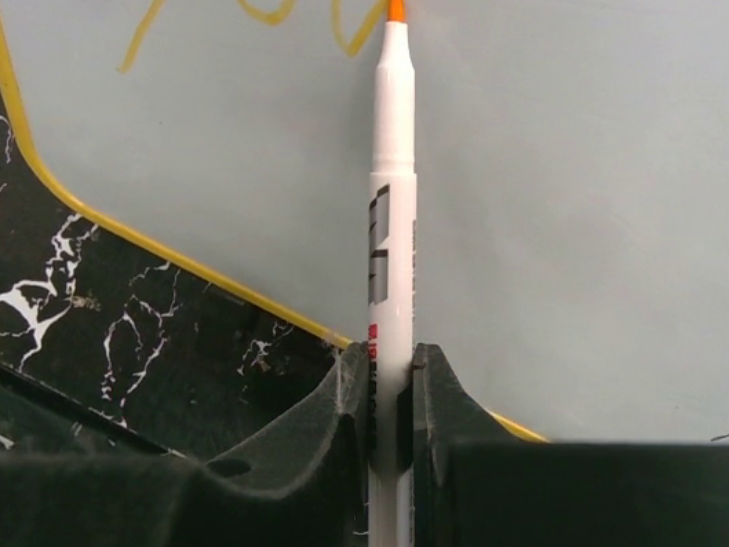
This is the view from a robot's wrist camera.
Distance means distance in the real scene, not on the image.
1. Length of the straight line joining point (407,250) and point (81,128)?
12.2 cm
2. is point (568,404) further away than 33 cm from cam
No
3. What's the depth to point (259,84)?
14.8 cm
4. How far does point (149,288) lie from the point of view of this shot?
25.0 cm
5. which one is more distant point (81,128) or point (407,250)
Point (81,128)
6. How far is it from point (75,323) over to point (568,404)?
19.4 cm
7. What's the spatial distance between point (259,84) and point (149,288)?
12.9 cm
